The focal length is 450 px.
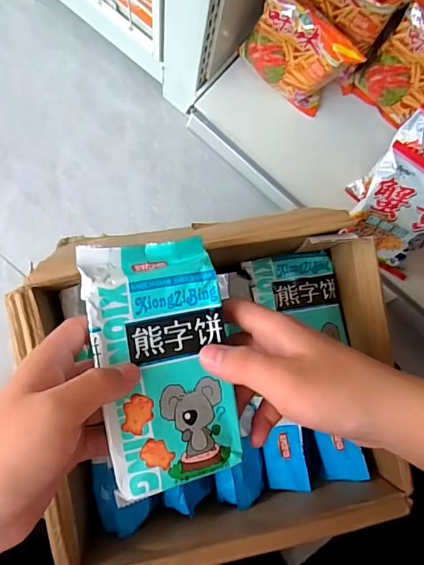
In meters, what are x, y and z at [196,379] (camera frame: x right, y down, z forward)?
(-0.010, 0.064, 0.294)

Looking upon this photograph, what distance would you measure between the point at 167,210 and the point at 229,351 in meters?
0.48

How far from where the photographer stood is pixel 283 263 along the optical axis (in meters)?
0.41

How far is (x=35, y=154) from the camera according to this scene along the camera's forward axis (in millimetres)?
686

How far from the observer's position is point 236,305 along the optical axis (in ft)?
1.03

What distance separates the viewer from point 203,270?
296 mm

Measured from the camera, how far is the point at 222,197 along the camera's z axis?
2.517ft

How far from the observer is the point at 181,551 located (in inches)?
13.48

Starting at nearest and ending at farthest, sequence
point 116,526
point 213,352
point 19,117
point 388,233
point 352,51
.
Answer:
point 213,352, point 116,526, point 352,51, point 388,233, point 19,117

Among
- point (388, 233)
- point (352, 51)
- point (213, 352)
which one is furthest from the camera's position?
point (388, 233)

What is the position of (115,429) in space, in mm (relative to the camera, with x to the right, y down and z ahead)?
(-59, 90, 275)

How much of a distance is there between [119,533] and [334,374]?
0.24 metres

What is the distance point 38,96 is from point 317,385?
652mm

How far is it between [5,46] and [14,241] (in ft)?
1.00

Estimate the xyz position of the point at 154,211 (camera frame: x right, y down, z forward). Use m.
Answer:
(-0.092, -0.114, 0.712)

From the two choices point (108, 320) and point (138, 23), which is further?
point (138, 23)

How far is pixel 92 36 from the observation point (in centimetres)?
71.3

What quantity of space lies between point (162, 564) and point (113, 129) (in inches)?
23.73

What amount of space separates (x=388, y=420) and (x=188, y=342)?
12.9cm

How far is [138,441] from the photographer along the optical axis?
277 millimetres

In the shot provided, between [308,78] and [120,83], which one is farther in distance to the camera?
[120,83]

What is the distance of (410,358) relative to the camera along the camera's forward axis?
70.4 centimetres

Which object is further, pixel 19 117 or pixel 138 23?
pixel 19 117
